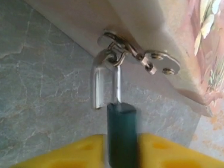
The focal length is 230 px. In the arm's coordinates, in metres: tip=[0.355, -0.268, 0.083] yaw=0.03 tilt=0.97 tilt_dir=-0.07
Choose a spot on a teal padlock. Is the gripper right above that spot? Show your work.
Teal padlock: at (123, 133)
Going straight down, the gripper lands at: (17, 87)
Offset right in the image ≈ -0.004 m
Offset up in the image ≈ 0.013 m (as if seen from straight overhead; perspective puts the point's pixel below the landing spot)
Image right, in the arm's axes = (cos(yaw), sin(yaw)) = (cos(0.03), sin(0.03)) = (1.000, 0.030)
Image up, in the arm's axes = (-sin(yaw), cos(yaw)) = (-0.030, 1.000)
Move = offset right × image right + offset up × image up = -0.004 × (1.000, 0.030) + 0.013 × (-0.030, 1.000) = (-0.004, 0.013) m
Target = tip + move = (0.355, -0.268) + (-0.004, 0.013) = (0.351, -0.255) m
Length of the move = √((-0.004)² + 0.013²) = 0.014 m
Lined up (within 0.02 m)? 0.014 < 0.02, so yes
